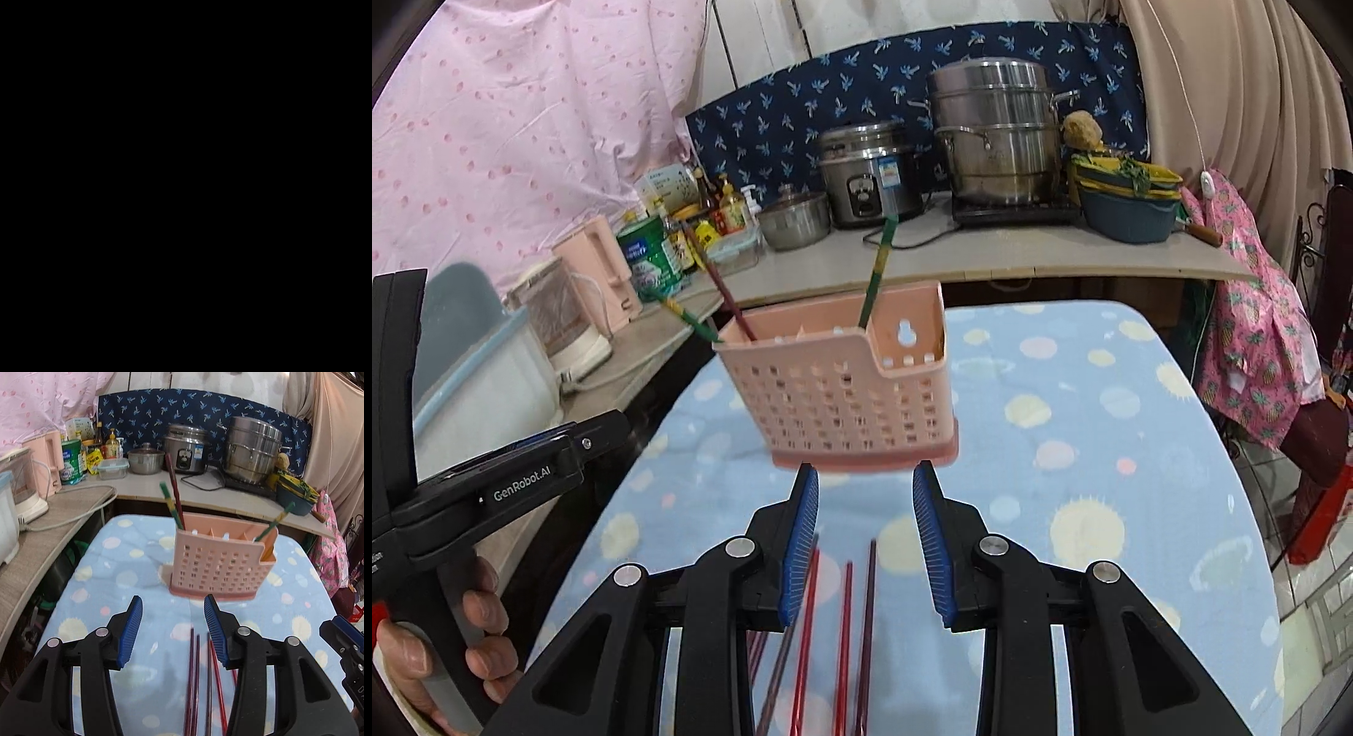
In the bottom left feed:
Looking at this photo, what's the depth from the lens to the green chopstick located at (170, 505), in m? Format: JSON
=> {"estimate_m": 0.209}
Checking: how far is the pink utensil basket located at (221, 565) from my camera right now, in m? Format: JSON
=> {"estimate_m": 0.270}
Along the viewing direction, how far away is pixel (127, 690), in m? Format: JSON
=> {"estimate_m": 0.184}
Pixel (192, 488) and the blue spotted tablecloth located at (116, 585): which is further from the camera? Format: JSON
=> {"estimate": "pixel (192, 488)"}
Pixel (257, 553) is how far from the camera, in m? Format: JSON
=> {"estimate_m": 0.253}
